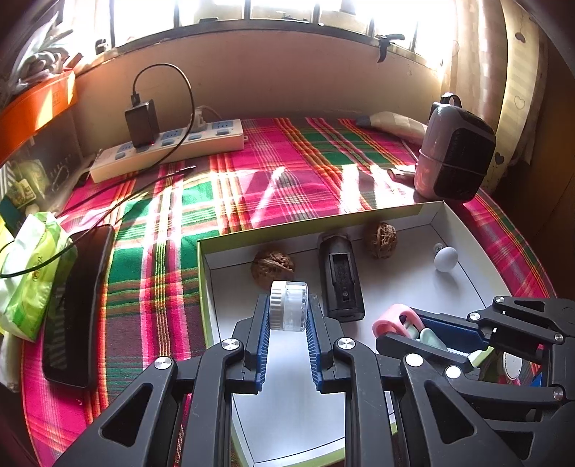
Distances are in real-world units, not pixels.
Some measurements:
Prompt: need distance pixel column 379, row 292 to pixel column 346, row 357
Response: 10.4 cm

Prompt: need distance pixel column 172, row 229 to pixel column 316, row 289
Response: 14.1 cm

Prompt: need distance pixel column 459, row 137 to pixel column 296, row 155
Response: 21.8 cm

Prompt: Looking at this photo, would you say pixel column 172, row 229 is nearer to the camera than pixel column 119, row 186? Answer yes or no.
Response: yes

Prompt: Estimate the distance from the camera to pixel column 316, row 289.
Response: 15.9 cm

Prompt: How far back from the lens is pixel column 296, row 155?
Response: 30.0 cm

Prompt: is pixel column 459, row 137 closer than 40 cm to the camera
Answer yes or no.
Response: yes

